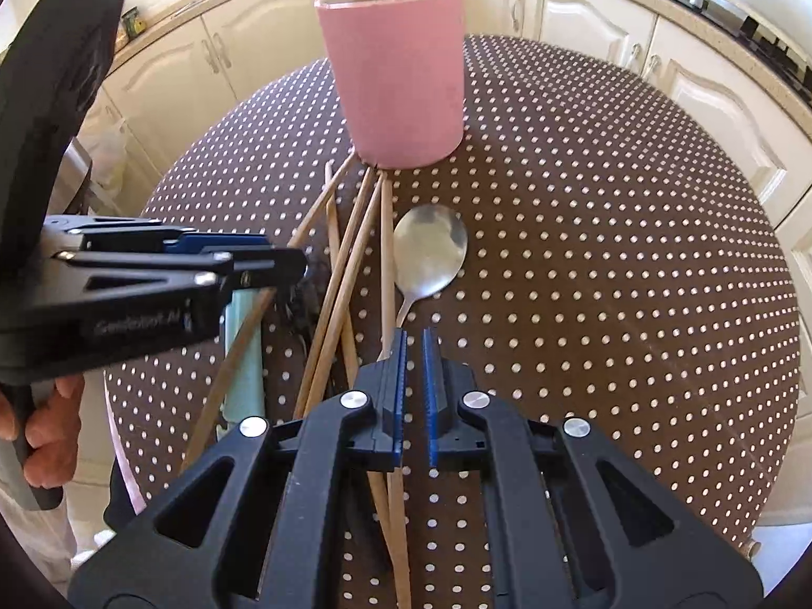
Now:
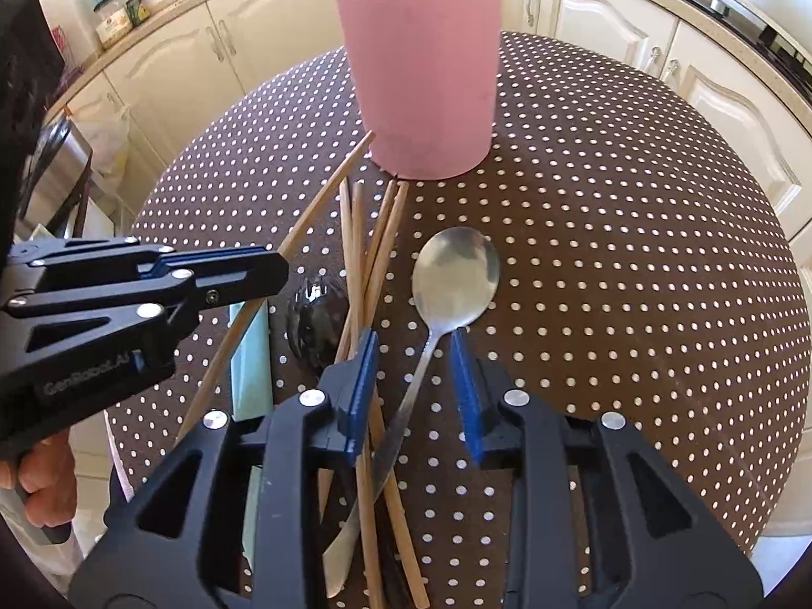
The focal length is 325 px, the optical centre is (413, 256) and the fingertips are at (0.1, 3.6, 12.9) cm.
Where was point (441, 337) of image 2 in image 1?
[413, 302]
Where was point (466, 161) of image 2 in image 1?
[438, 150]
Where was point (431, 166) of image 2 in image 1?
[405, 155]
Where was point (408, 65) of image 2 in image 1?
[380, 66]
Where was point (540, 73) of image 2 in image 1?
[514, 72]
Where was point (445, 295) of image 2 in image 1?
[417, 264]
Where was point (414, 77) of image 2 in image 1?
[387, 76]
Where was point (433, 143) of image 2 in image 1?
[407, 136]
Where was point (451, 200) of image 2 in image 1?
[425, 185]
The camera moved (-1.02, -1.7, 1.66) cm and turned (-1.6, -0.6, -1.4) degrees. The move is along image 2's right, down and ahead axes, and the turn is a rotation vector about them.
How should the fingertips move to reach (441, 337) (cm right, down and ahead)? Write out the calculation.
Match in image 1: (413, 302)
Lens distortion: small
With the camera's turn undone = (413, 302) rotated by (1.6, 0.6, 1.4) degrees = (415, 293)
Parallax in y = 293 − 337 = -44 px
Pixels from centre = 293 − 256 = 37 px
Depth = (focal length × move down − pixels from centre × move ahead) / parallax = (325 × (-1.7) − 37 × 1.66) / (-44) = (-552.5 − 61.42) / (-44) = -613.92 / (-44) = 14.0 cm
Right of the camera = (x − centre x) × depth / focal length = (441 − 413) × 14.0 / 325 = 1.2 cm
Down from the camera = (y − centre y) × depth / focal length = (337 − 256) × 14.0 / 325 = 3.5 cm
Offset = (right, down, depth) − fingertips = (1.2, 3.5, 14.0) − (0.1, 3.6, 12.9) = (1.1, -0.1, 1.1) cm
Would the fingertips close on that exact spot? maybe
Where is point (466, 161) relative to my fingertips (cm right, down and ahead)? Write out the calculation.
Match in image 1: (438, 150)
Lens distortion: small
With the camera's turn undone = (438, 150) rotated by (1.6, 0.6, 1.4) degrees = (444, 140)
Parallax in x = 444 − 466 = -22 px
Pixels from centre = 444 − 413 = 31 px
Depth = (focal length × move right − pixels from centre × move ahead) / parallax = (325 × (-1.02) − 31 × 1.66) / (-22) = (-331.5 − 51.46) / (-22) = -382.96 / (-22) = 17.4 cm
Right of the camera ≈ 2.9 cm
Down from the camera ≈ -5.3 cm
Offset = (right, down, depth) − fingertips = (2.9, -5.3, 17.4) − (0.1, 3.6, 12.9) = (2.8, -8.9, 4.5) cm
Would the fingertips close on that exact spot? no
